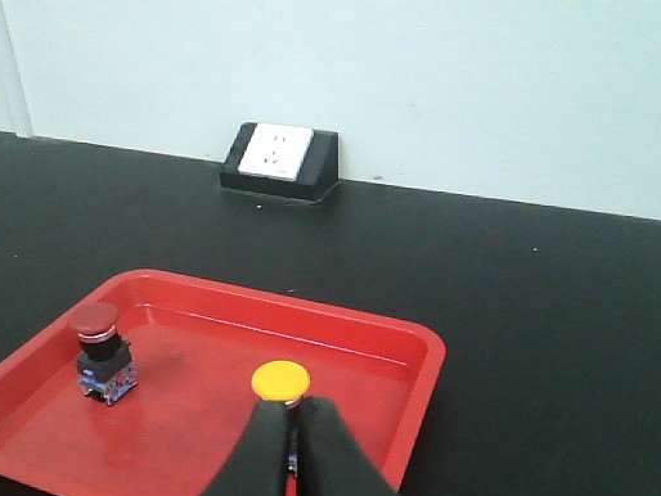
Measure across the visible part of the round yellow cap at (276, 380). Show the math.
Physical size ~ 3.8 cm
Edges: (251, 380), (309, 380)
Apparent size = 309 - 251 = 58 px
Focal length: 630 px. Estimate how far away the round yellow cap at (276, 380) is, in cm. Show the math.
Depth = focal length * physical size / apparent size = 630 * 3.8 / 58 = 41.3 cm
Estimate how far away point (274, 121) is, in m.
0.915
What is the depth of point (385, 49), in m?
0.804
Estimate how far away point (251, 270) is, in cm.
70.1
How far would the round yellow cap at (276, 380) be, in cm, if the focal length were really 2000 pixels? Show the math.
Depth = focal length * physical size / apparent size = 2000 * 3.8 / 58 = 131.0 cm
